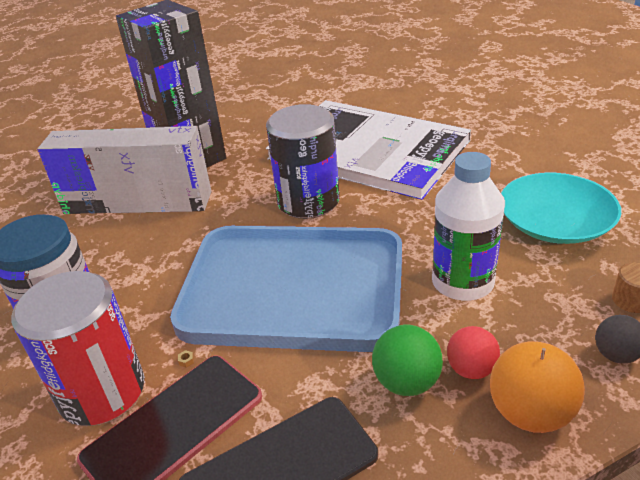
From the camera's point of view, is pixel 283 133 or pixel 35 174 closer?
pixel 283 133

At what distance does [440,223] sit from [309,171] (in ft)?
0.575

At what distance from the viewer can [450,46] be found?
108.5 cm

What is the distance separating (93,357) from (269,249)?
9.72 inches

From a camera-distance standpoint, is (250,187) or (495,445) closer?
(495,445)

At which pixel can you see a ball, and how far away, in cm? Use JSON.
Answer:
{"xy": [407, 360], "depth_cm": 48.2}

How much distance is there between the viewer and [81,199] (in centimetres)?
75.1

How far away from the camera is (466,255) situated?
1.853ft

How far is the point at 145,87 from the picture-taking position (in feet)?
2.494

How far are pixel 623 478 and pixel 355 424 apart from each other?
33.79 inches

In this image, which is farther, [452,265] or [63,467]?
[452,265]

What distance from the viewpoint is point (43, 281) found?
0.495 m

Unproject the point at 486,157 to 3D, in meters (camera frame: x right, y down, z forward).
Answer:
(0.143, -0.071, 0.541)

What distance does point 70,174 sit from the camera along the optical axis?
2.392ft

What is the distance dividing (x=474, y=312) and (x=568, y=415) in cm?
15.1

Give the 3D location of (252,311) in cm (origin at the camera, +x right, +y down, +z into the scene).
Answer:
(-6.5, 6.8, 60.5)

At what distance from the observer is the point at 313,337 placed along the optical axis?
21.83 inches

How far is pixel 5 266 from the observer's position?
0.540 m
